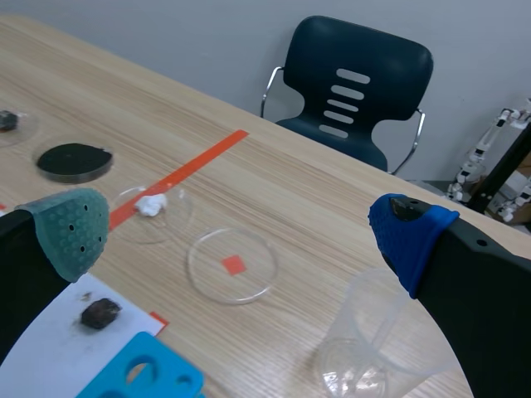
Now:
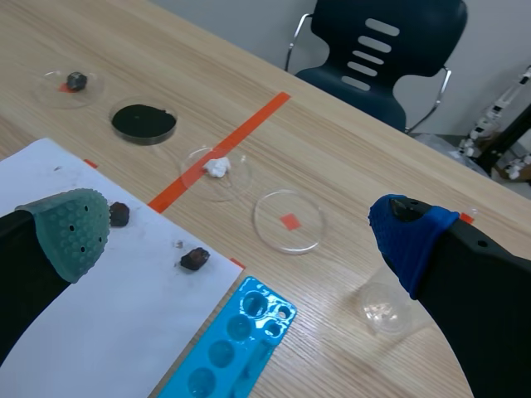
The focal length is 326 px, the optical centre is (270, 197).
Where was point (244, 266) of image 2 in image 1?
[166, 322]
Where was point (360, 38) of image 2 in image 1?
[333, 87]
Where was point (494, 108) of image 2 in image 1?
[476, 151]
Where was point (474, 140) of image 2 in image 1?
[461, 184]
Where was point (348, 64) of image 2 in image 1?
[325, 113]
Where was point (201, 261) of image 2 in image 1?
[106, 317]
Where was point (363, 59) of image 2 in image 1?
[338, 107]
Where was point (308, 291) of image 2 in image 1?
[249, 352]
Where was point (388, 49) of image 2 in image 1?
[361, 96]
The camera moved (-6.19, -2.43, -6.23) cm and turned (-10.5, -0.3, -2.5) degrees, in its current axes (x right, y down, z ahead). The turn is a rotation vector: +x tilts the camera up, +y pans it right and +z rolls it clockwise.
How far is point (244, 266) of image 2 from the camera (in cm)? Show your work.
In image 1: (166, 322)
Lens distortion: small
Corrected for the turn = (166, 322) rotated by (10.5, 0.3, 2.5) degrees = (169, 253)
Parallax in x = 169 - 244 = -75 px
Pixels from centre = 169 - 270 = -101 px
Depth = (focal length · move right - pixels from centre · move ahead) / parallax = (326 · (-6.19) - (-101) · (-6.23)) / (-75) = (-2017.94 - 629.23) / (-75) = -2647.17 / (-75) = 35.3 cm
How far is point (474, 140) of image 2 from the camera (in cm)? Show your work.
In image 1: (461, 184)
Lens distortion: small
Corrected for the turn = (461, 184) rotated by (10.5, 0.3, 2.5) degrees = (469, 132)
Parallax in y = 132 - 140 = -8 px, too small to triangulate
Estimated depth ≈ 168.4 cm
